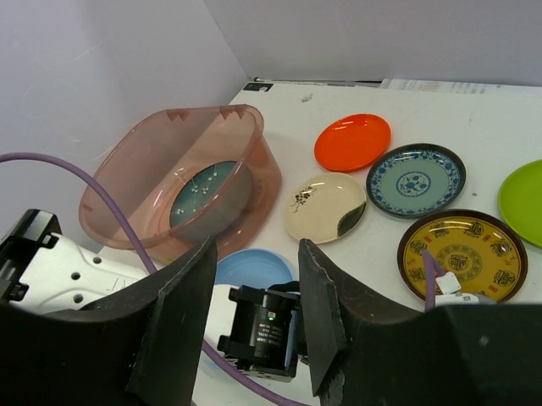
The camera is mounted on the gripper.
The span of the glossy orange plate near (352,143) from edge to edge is 14.8 centimetres.
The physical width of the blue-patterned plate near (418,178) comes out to 14.8 centimetres.
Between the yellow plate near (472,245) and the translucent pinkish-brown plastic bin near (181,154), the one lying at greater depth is the translucent pinkish-brown plastic bin.
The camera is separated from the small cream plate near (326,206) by 59.7 centimetres.
